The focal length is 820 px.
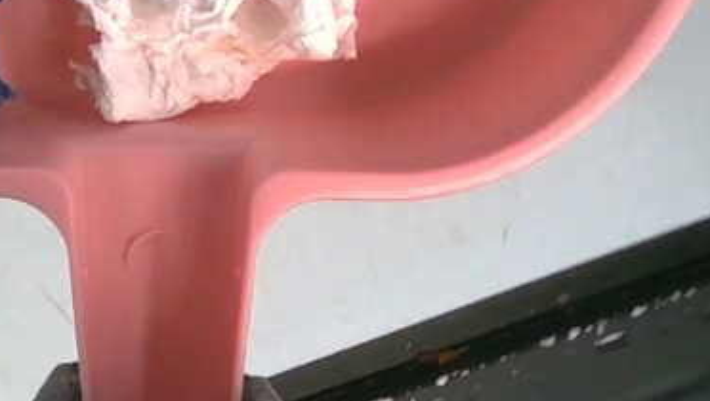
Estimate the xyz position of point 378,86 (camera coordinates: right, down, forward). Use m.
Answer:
(0.003, -0.019, 0.144)

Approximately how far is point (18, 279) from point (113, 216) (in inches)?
9.40

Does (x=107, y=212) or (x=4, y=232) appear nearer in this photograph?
(x=107, y=212)

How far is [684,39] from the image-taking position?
1.367 feet

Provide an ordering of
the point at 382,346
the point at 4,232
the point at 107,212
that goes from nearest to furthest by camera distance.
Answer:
the point at 107,212, the point at 4,232, the point at 382,346

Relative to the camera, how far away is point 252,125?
0.133m

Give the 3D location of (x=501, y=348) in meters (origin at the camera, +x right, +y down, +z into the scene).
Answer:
(0.067, 0.070, 0.401)

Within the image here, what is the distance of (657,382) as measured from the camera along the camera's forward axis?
16.67 inches

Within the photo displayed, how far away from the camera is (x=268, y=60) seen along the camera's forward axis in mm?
135

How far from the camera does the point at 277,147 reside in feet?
0.417

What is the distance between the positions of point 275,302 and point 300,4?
0.248m

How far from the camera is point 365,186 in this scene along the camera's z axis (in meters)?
0.123

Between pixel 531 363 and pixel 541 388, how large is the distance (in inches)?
0.53

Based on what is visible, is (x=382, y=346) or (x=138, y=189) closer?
(x=138, y=189)

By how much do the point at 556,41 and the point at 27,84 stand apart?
82 mm

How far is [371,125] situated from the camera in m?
0.136

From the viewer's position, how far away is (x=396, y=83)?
144mm

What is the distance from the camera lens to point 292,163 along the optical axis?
0.122m

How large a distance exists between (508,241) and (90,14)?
29.8cm

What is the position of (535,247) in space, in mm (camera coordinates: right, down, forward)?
(80, 23, 402)

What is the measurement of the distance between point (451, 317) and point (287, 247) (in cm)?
8.6

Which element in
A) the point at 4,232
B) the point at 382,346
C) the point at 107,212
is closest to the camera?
the point at 107,212
